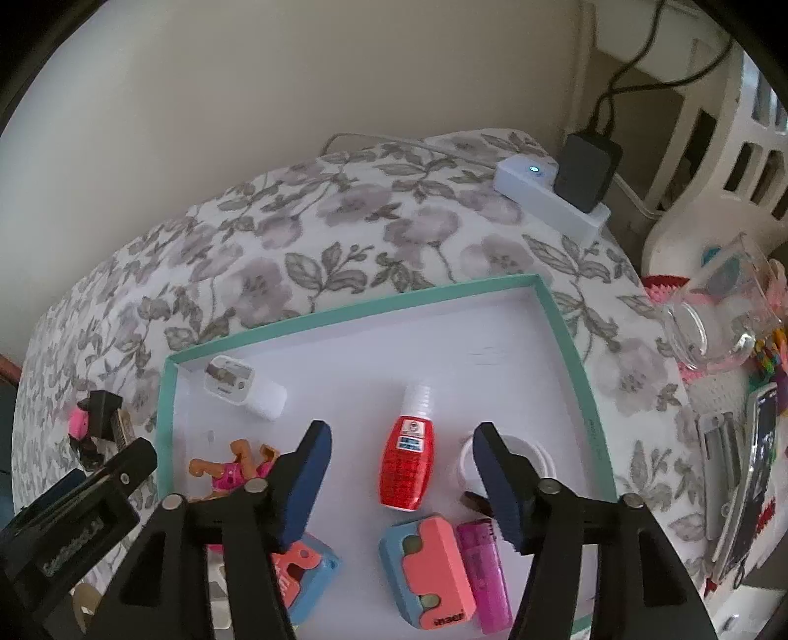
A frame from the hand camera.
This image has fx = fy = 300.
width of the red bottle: 2.6 cm
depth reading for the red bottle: 15.6 cm
